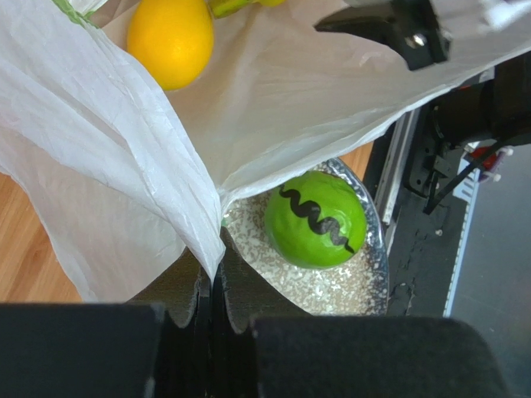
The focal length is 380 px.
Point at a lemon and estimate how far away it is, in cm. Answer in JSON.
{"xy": [170, 33], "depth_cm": 28.2}
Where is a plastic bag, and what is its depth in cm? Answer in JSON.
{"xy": [131, 171], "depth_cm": 11.1}
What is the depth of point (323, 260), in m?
0.292
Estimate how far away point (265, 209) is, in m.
0.329
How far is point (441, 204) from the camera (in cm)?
44.2
